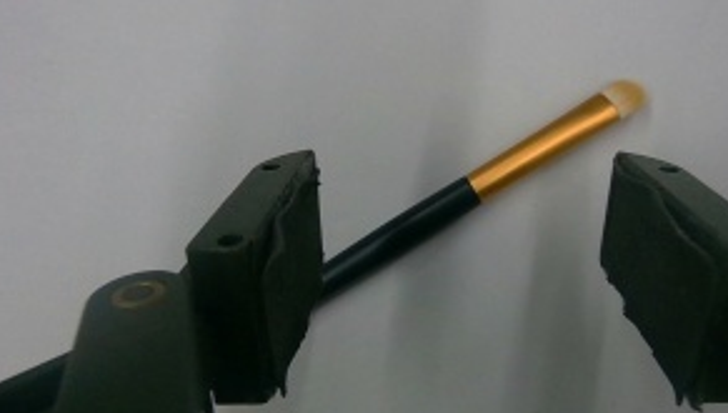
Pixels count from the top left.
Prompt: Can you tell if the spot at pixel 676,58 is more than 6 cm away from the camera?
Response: yes

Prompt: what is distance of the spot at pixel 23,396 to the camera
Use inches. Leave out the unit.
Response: 2.7

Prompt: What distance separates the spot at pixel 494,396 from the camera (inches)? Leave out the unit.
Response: 4.7

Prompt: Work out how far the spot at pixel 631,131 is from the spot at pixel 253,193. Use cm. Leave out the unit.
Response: 8.4

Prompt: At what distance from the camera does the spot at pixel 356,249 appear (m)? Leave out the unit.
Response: 0.127

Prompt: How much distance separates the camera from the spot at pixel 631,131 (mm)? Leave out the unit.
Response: 118

